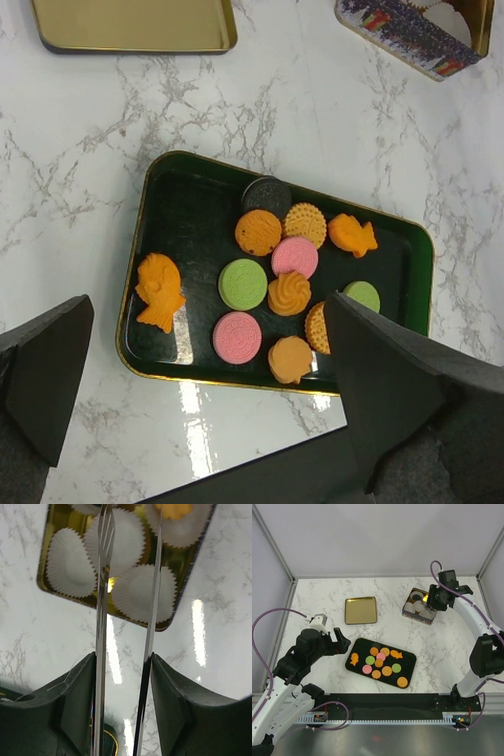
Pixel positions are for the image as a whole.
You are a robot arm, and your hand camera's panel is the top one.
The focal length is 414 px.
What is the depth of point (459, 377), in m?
0.074
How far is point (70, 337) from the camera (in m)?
0.126
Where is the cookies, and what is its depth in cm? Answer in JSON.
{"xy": [278, 284], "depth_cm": 36.4}
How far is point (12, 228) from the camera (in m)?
0.305
